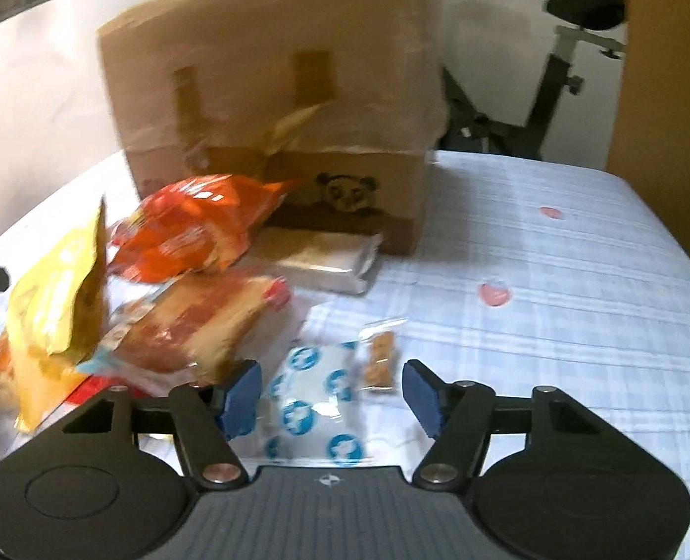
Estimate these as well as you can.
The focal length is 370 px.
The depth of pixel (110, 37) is twenty-three centimetres.
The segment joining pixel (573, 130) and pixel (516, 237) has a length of ninety-seven centimetres.
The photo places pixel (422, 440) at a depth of seventeen centimetres.
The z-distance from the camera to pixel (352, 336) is twenty-three centimetres.
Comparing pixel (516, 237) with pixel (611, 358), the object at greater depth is pixel (516, 237).
